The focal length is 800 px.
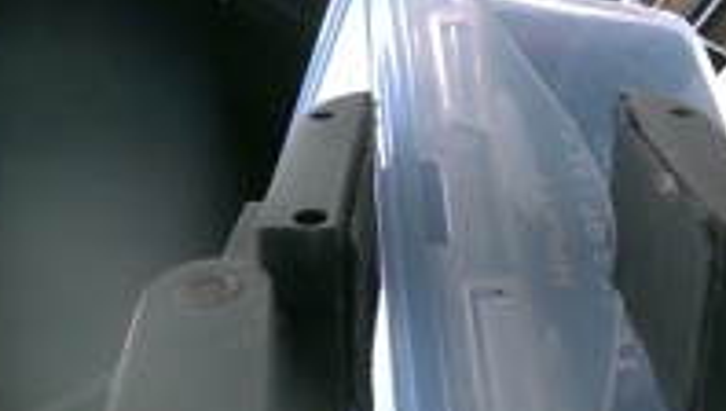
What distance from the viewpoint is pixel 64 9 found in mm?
1529

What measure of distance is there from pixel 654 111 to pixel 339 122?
1.57 inches

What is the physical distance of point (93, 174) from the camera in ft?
4.705

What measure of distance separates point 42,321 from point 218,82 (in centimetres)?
53.4

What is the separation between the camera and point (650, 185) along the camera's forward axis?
0.089 meters

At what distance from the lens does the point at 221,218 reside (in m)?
1.465

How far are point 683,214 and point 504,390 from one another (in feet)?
0.094

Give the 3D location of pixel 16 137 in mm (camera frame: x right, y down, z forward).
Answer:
(-595, -122, 1423)

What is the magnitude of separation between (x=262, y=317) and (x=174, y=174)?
4.739 ft

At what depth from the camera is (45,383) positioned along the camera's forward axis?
128.0 cm

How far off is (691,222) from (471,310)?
2.8 centimetres

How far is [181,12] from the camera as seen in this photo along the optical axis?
5.229 ft

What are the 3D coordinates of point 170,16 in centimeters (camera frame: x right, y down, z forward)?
(-37.9, -37.8, 158.5)

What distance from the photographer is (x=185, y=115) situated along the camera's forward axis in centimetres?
152.5

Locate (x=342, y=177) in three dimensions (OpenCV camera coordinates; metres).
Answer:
(-0.002, -0.003, 0.086)

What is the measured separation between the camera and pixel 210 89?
5.121ft

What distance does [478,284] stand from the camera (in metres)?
0.096

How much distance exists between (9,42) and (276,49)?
1.616 ft
